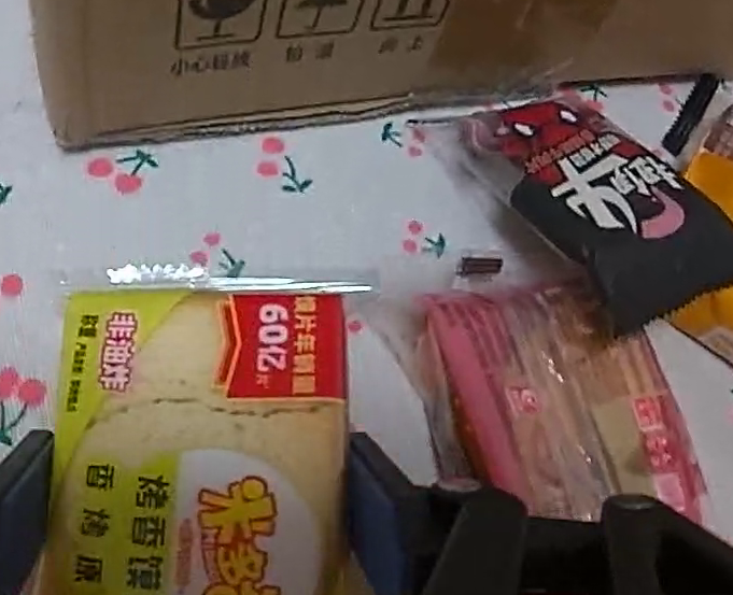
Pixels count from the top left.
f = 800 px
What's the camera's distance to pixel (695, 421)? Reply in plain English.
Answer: The depth is 20.5 centimeters.
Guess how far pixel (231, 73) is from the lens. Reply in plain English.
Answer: 18.3 centimeters or so.
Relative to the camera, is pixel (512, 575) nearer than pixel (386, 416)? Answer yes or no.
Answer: Yes
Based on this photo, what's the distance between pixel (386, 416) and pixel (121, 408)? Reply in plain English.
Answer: Estimated: 6.5 centimeters.
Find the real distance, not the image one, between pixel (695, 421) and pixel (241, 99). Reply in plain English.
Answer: Close to 14.7 centimeters.
